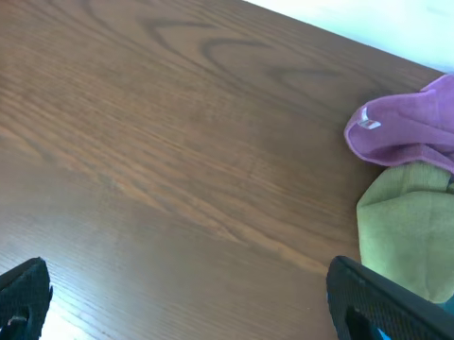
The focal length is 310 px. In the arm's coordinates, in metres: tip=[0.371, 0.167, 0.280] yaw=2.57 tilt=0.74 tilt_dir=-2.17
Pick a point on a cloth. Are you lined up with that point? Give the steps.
Cloth: at (427, 127)
Spot straight below the gripper: (178, 269)
Gap right in the picture ≈ 0.323 m
Gap up in the picture ≈ 0.180 m
Picture right, in the arm's axes = (cos(yaw), sin(yaw)) = (cos(2.57), sin(2.57)) = (-0.841, 0.541)
Picture up, in the arm's axes = (-sin(yaw), cos(yaw)) = (-0.541, -0.841)
Move = gap right · picture right + gap up · picture up = 0.323 · (-0.841, 0.541) + 0.180 · (-0.541, -0.841) = (-0.369, 0.023) m
Target = tip + move = (0.371, 0.167) + (-0.369, 0.023) = (0.002, 0.190) m
Length of the move = √((-0.369)² + 0.023²) = 0.370 m
Lined up (within 0.02 m)? 0.370 ≥ 0.02, so no
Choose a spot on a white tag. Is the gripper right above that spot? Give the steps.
White tag: at (368, 124)
Spot straight below the gripper: (178, 269)
Gap right in the picture ≈ 0.251 m
Gap up in the picture ≈ 0.187 m
Picture right, in the arm's axes = (cos(yaw), sin(yaw)) = (cos(2.57), sin(2.57)) = (-0.841, 0.541)
Picture up, in the arm's axes = (-sin(yaw), cos(yaw)) = (-0.541, -0.841)
Move = gap right · picture right + gap up · picture up = 0.251 · (-0.841, 0.541) + 0.187 · (-0.541, -0.841) = (-0.312, -0.021) m
Target = tip + move = (0.371, 0.167) + (-0.312, -0.021) = (0.059, 0.146) m
Length of the move = √((-0.312)² + (-0.021)²) = 0.313 m
Lined up (within 0.02 m)? 0.313 ≥ 0.02, so no
